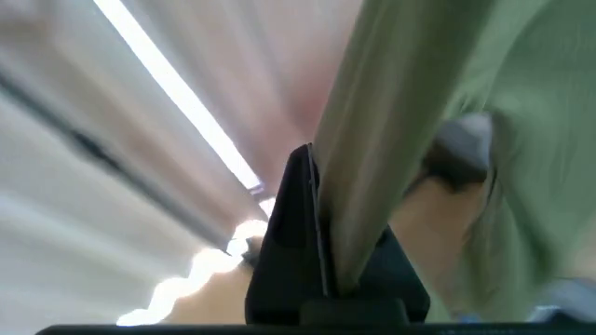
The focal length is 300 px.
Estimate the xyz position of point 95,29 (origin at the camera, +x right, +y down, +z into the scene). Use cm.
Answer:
(-34.6, -23.9, 52.6)

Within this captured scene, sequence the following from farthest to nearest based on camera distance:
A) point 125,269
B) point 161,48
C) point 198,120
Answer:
point 125,269 → point 198,120 → point 161,48

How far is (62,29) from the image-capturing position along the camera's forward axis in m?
0.52

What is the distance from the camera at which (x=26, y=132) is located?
568 millimetres

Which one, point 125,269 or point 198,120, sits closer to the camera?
point 198,120

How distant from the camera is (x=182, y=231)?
0.98 metres

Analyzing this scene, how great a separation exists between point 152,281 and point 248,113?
0.70m

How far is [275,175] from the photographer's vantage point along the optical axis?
3.391 feet

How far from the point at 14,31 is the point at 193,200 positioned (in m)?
0.55

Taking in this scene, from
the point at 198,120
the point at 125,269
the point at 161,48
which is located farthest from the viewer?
the point at 125,269

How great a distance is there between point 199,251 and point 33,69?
2.511ft

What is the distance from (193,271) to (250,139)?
0.59 metres

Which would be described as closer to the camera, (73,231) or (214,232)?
(73,231)

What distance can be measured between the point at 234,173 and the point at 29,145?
1.572 ft

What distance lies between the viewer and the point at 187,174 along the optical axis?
862mm

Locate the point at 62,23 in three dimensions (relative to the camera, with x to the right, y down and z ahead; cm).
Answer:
(-39.0, -24.0, 50.9)

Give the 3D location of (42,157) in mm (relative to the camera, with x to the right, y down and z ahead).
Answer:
(-505, -17, 605)

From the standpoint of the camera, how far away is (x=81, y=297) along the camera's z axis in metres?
0.89

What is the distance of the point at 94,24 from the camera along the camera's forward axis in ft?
1.71

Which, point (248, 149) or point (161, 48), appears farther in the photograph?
point (248, 149)

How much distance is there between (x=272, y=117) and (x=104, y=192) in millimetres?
460

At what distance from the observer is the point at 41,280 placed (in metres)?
0.77

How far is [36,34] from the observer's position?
1.618 ft
